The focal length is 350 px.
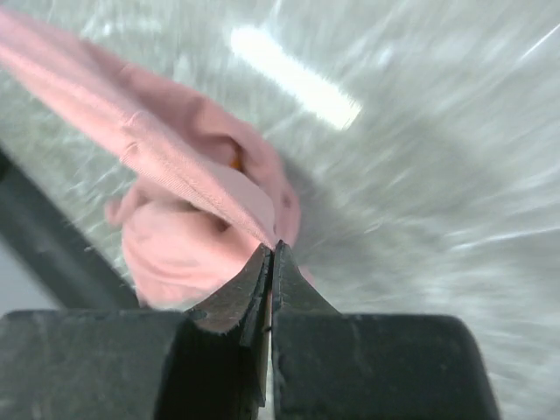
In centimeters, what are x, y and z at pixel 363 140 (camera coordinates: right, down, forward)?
(8.3, -7.4, 37.4)

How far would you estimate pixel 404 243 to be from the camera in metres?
0.37

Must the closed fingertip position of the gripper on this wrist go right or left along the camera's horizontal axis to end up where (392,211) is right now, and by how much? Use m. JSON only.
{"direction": "right", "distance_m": 0.118}

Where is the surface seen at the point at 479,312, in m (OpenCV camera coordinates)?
(0.197, 0.106, 0.347)

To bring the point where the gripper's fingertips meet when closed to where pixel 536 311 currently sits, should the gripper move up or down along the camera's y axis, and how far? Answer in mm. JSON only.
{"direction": "down", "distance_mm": 82}

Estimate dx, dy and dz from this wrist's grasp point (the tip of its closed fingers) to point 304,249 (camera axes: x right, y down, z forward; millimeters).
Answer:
(25, 30, 252)

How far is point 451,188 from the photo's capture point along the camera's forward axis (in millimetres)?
349

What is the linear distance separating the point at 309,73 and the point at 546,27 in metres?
0.23

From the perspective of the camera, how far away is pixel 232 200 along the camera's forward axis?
0.15 m

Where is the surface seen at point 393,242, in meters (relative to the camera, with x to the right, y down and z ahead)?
(0.115, 0.037, 0.370)

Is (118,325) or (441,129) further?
(441,129)

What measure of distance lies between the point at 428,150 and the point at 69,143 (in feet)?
1.63

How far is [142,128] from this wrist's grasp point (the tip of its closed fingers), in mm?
79

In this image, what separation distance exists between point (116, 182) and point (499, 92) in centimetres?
47.7

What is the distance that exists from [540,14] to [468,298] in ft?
0.92

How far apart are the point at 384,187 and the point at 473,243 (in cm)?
10.5

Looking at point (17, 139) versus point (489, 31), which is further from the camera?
point (17, 139)

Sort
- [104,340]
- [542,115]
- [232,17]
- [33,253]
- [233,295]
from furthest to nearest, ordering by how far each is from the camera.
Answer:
1. [33,253]
2. [232,17]
3. [542,115]
4. [233,295]
5. [104,340]

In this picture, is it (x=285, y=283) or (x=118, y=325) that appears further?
(x=285, y=283)

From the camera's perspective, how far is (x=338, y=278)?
39.1cm

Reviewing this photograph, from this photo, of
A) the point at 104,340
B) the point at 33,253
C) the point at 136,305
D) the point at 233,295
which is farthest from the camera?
the point at 33,253

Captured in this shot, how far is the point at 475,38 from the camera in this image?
334mm

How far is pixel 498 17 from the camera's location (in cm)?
32.7

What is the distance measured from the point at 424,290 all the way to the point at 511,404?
0.14m

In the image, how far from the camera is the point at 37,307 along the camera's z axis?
1.783ft

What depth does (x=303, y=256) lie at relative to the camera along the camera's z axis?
403mm

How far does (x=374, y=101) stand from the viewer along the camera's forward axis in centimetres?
36.8
